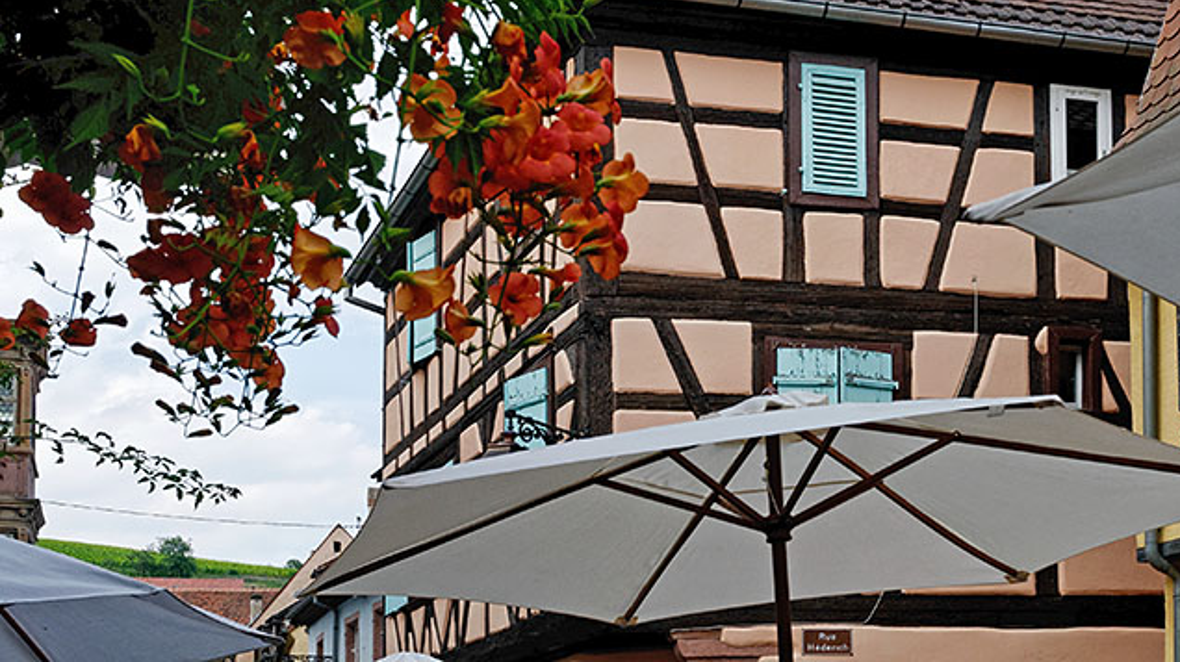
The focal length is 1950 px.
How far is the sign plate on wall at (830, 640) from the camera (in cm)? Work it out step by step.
Opposite edges: (801, 642), (853, 642)
Actual size ≈ 32.3 cm
Apparent size = 853 − 801 = 52 px
Depth = focal length × actual size ÷ apparent size = 1950 × 32.3 ÷ 52 = 1211.2 cm
